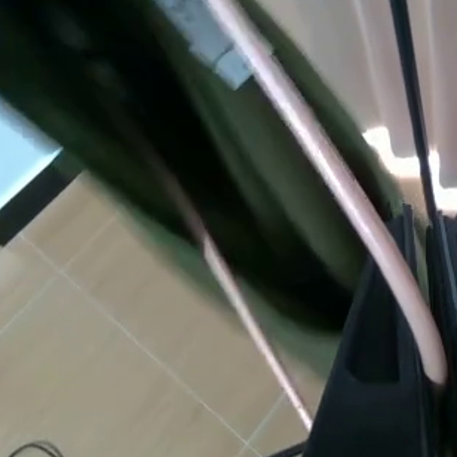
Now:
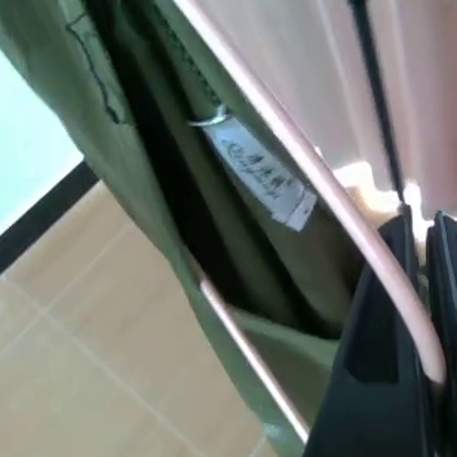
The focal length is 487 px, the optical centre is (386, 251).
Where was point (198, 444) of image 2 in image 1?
[213, 406]
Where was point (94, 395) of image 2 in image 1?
[111, 355]
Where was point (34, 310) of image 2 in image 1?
[52, 270]
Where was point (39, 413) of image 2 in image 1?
[58, 370]
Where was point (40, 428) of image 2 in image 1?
[60, 385]
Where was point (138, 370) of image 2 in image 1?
[155, 331]
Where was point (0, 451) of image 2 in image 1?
[22, 406]
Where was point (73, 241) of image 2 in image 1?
[89, 201]
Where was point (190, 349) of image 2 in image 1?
[206, 312]
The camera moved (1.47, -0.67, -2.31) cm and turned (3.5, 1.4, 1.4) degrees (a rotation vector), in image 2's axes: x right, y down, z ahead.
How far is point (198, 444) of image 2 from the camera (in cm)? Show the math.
Match in image 1: (213, 406)
Lens distortion: small
Corrected for the turn = (213, 406) rotated by (-3.5, -1.4, -1.4) degrees = (200, 446)
Shift in x = 200 - 198 = 2 px, too small to triangulate
Depth ≈ 109.8 cm
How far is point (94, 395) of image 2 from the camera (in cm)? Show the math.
Match in image 1: (111, 355)
Lens distortion: small
Corrected for the turn = (111, 355) rotated by (-3.5, -1.4, -1.4) degrees = (94, 395)
Shift in x = 94 - 94 = 0 px, too small to triangulate
Depth ≈ 120.8 cm
